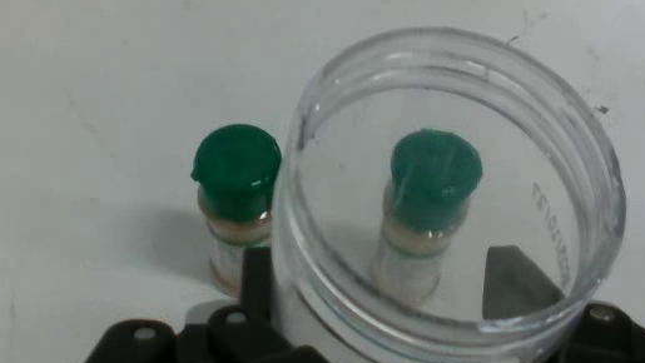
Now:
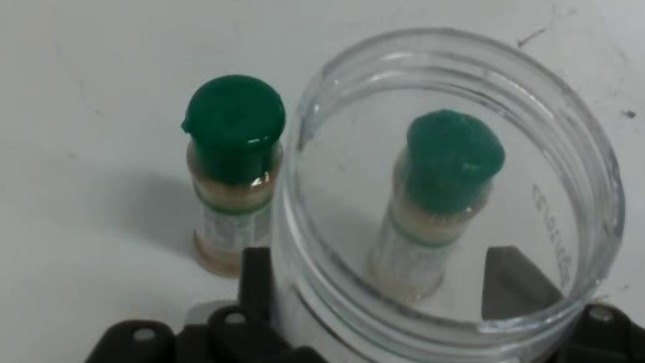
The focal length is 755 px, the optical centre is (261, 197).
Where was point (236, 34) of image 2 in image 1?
[231, 69]
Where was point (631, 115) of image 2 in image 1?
[604, 111]
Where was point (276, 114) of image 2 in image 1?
[273, 155]
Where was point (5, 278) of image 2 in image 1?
[44, 318]
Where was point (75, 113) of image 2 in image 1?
[91, 158]
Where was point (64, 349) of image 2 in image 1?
out of view
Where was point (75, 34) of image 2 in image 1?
[84, 84]
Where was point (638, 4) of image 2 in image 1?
[604, 2]
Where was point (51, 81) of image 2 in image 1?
[67, 131]
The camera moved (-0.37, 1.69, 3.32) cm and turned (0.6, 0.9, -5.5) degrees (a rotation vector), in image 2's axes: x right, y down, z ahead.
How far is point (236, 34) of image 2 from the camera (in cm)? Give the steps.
Match in image 1: (231, 69)
Lens distortion: small
Without the rotation = (231, 69) rotated by (-0.6, -0.9, 5.5) degrees = (231, 74)
Parallax in y = 74 - 34 = 40 px
Pixels from centre = 74 - 197 = -123 px
Depth = (focal length * move down - pixels from centre * move ahead) / parallax = (755 * 1.69 - (-123) * 3.32) / 40 = (1275.95 - (-408.36)) / 40 = 1684.31 / 40 = 42.1 cm
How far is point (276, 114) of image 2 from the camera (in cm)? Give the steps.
Match in image 1: (273, 155)
Lens distortion: small
Without the rotation = (273, 155) rotated by (-0.6, -0.9, 5.5) degrees = (265, 164)
Parallax in y = 164 - 114 = 50 px
Pixels from centre = 164 - 197 = -33 px
Depth = (focal length * move down - pixels from centre * move ahead) / parallax = (755 * 1.69 - (-33) * 3.32) / 50 = (1275.95 - (-109.56)) / 50 = 1385.51 / 50 = 27.7 cm
